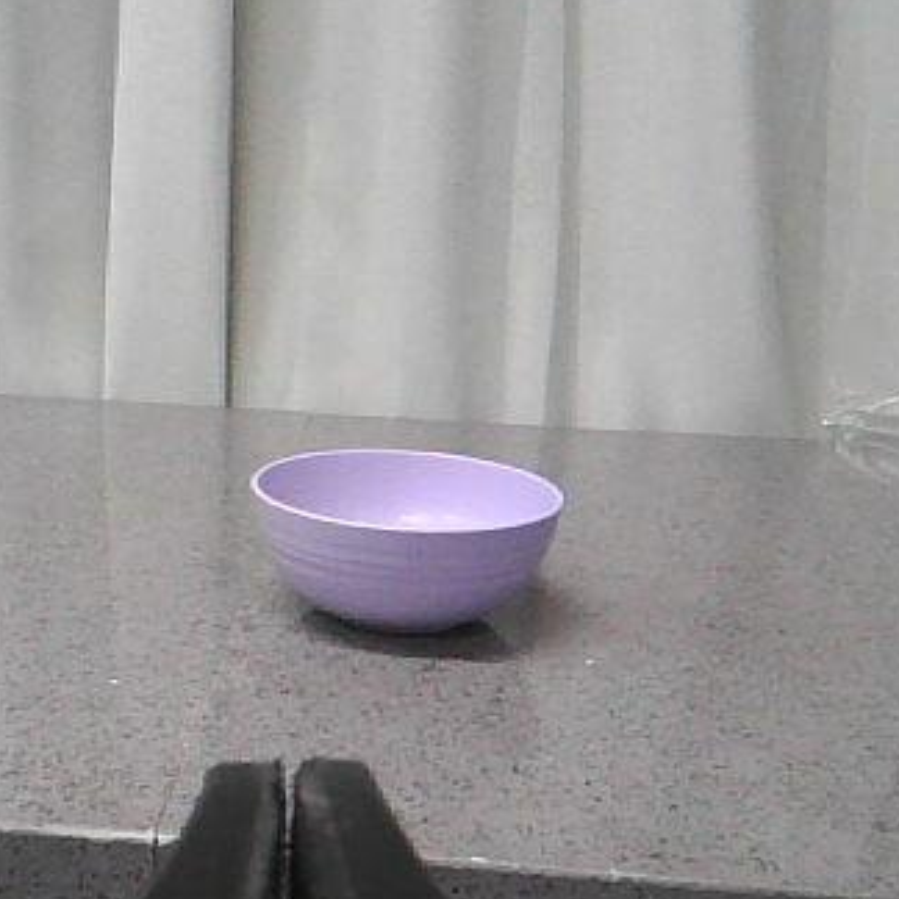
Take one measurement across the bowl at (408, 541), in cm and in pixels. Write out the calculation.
True size ~ 11.4 cm
Endpoints: (270, 541), (550, 541)
Size in pixels = 550 - 270 = 280 px
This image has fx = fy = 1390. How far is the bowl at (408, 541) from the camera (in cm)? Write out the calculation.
Depth = focal length * true size / size in pixels = 1390 * 11.4 / 280 = 56.6 cm
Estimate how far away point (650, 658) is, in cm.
57.0
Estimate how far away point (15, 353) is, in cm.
104.0
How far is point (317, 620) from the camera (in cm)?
59.6
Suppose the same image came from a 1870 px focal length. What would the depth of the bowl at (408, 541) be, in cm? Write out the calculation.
Depth = focal length * true size / size in pixels = 1870 * 11.4 / 280 = 76.1 cm
